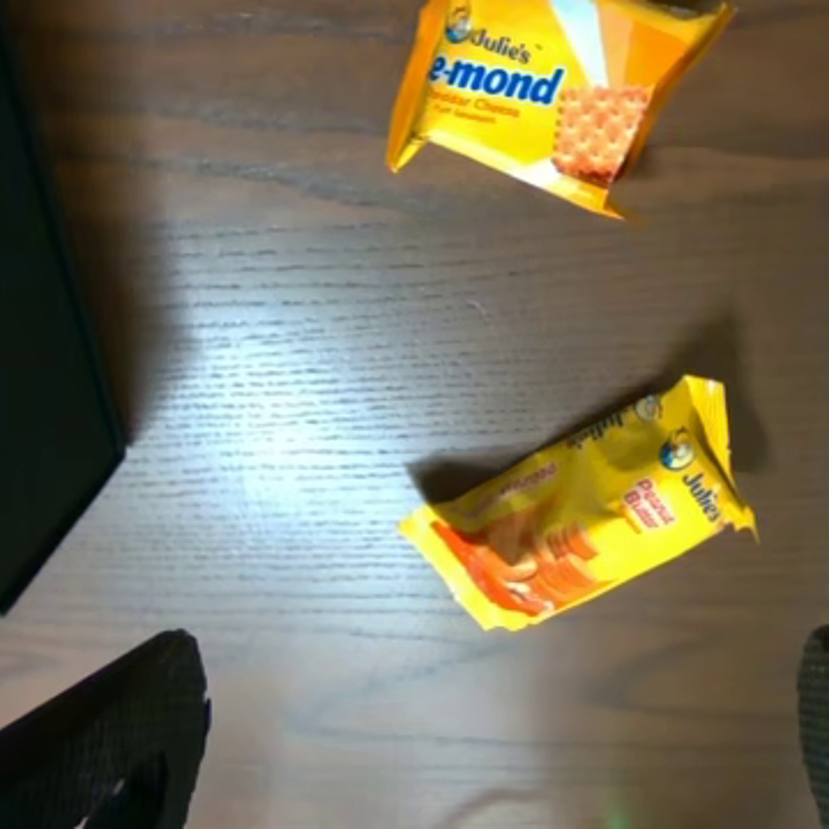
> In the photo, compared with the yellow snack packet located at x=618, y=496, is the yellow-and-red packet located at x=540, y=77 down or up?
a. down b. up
b
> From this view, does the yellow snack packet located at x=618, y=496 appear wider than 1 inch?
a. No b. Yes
b
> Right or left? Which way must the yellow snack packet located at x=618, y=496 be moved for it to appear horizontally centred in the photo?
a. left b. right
a
